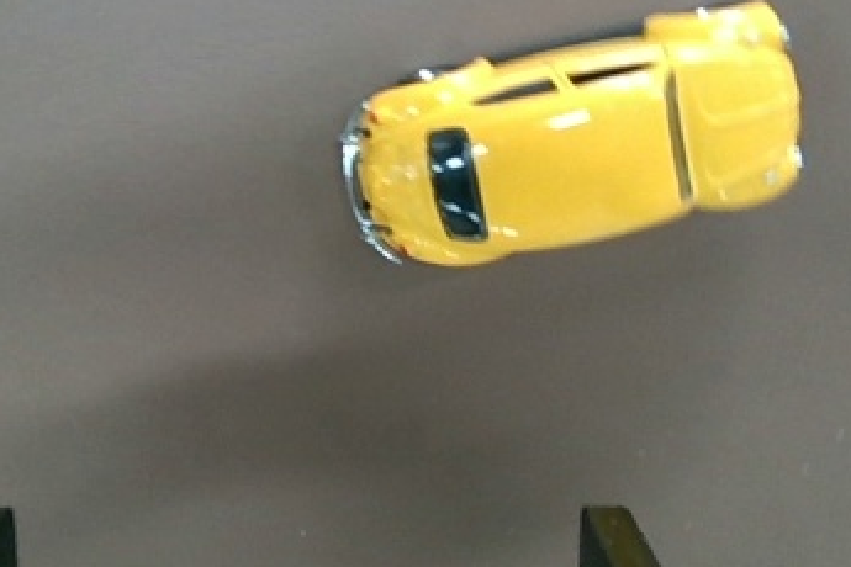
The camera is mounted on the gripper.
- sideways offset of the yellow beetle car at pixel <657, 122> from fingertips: 7.5 cm right.
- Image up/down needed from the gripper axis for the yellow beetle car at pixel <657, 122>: Up.
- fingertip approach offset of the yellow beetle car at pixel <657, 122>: 5.1 cm.
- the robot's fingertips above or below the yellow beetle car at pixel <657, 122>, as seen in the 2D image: Below.
